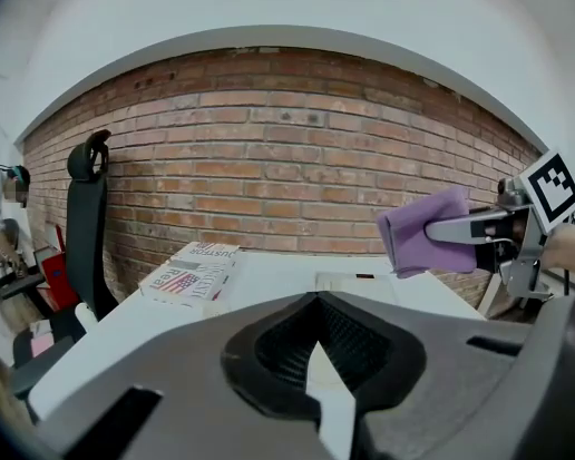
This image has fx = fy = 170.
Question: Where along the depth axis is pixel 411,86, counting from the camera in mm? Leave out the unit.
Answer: 374

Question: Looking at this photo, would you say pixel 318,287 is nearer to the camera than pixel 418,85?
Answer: Yes

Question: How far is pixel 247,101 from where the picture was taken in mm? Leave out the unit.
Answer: 447

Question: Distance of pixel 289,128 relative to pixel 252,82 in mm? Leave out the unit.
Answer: 205

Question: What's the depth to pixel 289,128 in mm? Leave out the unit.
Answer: 465

